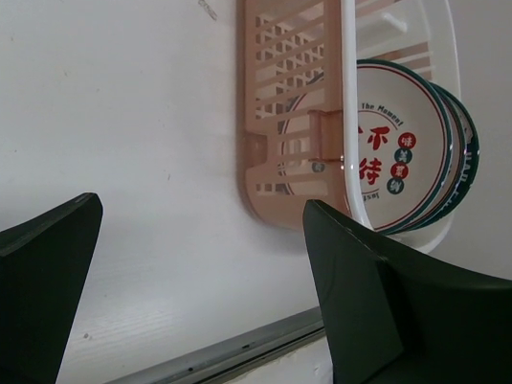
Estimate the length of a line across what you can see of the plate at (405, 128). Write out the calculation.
Real size ≈ 16.1 cm
Edge pixels: (404, 67), (406, 224)
Apparent size = √((406 - 404)² + (224 - 67)²) = 157 px
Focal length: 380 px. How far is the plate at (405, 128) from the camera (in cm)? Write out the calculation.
Depth = focal length × real size / apparent size = 380 × 16.1 / 157 = 39.0 cm
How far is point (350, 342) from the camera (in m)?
0.10
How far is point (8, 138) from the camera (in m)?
0.29
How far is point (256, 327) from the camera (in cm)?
46.1
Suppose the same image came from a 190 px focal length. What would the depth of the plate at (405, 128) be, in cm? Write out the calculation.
Depth = focal length × real size / apparent size = 190 × 16.1 / 157 = 19.5 cm
